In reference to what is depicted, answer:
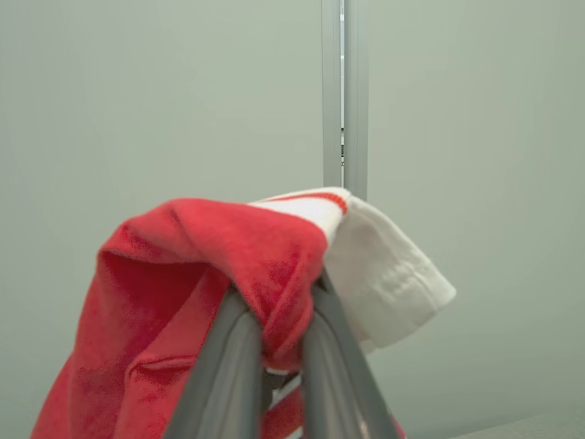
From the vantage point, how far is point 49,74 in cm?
46.3

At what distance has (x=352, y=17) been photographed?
56.0cm

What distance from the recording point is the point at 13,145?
1.525 feet

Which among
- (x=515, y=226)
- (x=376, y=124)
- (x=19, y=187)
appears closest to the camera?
(x=19, y=187)

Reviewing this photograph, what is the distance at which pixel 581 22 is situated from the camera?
660 millimetres

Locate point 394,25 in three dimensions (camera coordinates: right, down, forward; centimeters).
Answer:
(16.1, -30.7, 58.0)

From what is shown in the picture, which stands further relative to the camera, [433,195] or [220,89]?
[433,195]

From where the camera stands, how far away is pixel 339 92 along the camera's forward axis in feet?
1.888

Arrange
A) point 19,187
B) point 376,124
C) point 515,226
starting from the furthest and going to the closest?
point 515,226
point 376,124
point 19,187

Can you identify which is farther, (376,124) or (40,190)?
(376,124)

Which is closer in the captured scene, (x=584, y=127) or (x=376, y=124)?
(x=376, y=124)

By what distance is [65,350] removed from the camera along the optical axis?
0.521m

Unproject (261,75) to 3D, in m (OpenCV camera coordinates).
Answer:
(-0.046, -0.216, 0.538)

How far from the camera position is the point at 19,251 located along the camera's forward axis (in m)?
0.486

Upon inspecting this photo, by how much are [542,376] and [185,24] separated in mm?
939

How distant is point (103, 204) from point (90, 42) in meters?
0.225

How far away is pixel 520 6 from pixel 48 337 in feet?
3.055

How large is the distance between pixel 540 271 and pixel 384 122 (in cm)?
43.7

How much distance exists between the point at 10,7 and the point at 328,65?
0.447m

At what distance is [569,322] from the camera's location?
0.767 m

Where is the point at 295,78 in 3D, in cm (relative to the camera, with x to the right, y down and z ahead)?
(0.5, -21.5, 55.1)

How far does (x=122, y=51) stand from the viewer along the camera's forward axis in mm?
484

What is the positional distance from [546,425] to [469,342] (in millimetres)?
282
